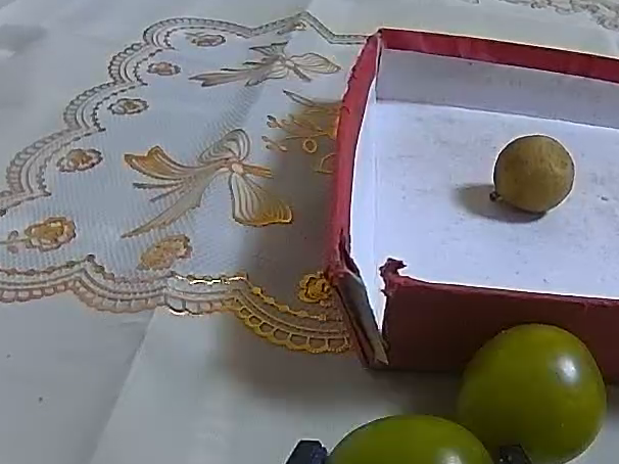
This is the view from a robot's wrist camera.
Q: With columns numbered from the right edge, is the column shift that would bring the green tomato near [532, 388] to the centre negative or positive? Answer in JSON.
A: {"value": "positive"}
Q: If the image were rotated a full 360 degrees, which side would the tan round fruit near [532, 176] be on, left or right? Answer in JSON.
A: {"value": "right"}
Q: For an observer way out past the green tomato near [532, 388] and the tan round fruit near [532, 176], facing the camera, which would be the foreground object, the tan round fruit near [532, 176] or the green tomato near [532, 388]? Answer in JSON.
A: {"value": "the tan round fruit"}
